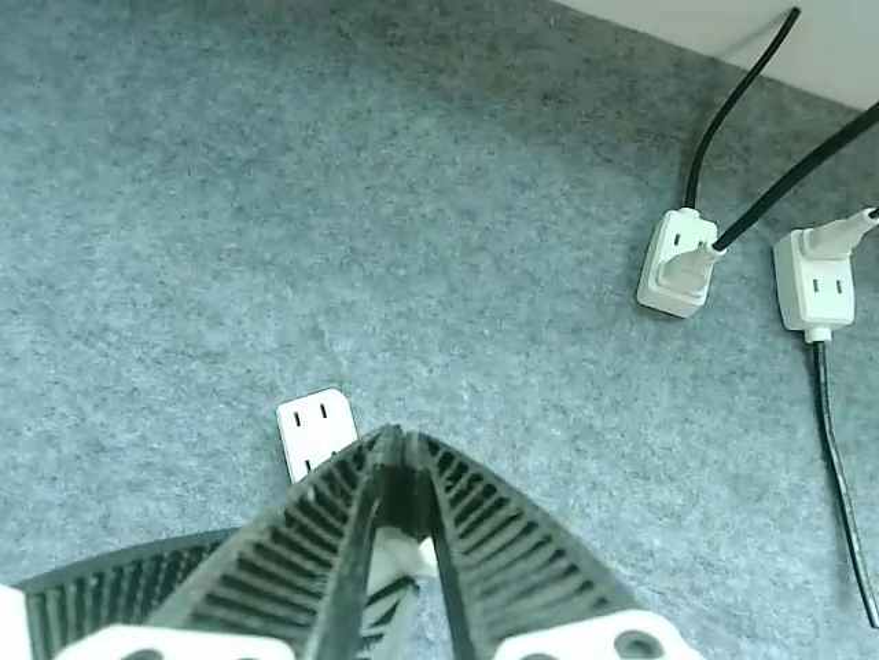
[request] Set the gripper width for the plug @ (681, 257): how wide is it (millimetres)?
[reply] 29 millimetres
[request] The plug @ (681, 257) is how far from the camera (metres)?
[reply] 0.272 metres
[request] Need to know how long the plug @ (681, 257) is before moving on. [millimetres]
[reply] 46 millimetres
